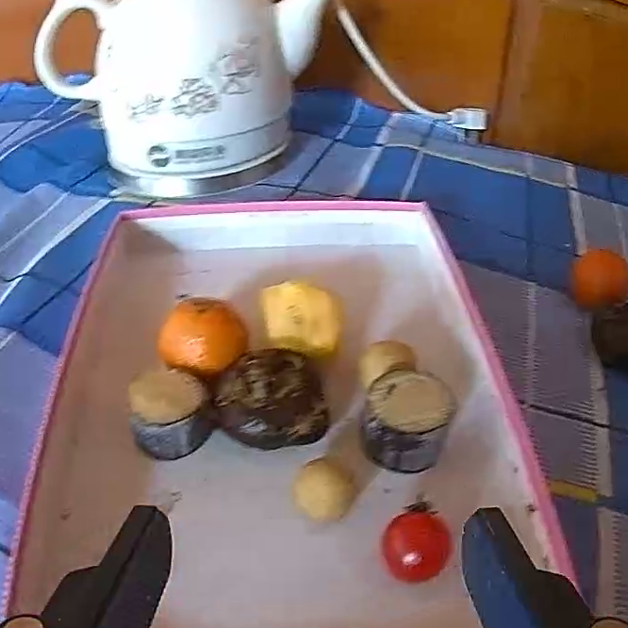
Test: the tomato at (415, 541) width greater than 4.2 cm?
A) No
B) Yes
A
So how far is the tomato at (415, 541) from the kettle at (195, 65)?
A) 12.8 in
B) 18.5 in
A
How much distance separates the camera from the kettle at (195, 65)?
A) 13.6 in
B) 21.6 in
A
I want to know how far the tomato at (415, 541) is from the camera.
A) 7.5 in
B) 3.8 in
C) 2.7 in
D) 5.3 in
A
